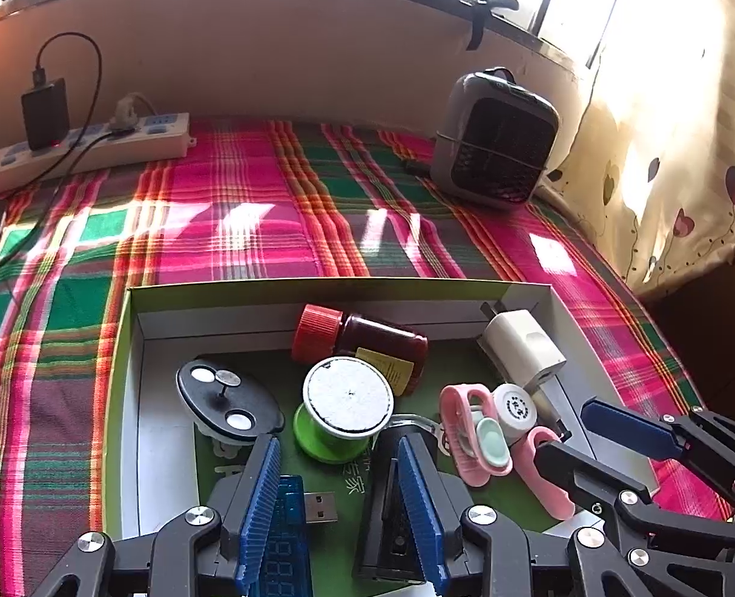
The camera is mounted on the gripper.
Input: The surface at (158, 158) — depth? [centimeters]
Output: about 29.6 cm
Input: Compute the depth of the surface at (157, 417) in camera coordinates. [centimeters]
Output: about 13.5 cm
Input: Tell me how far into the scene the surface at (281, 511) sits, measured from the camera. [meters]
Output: about 0.112 m
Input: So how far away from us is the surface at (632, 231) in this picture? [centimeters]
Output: about 47.3 cm
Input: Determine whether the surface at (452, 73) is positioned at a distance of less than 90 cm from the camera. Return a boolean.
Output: true
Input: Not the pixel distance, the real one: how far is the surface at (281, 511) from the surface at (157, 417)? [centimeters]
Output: about 6.9 cm
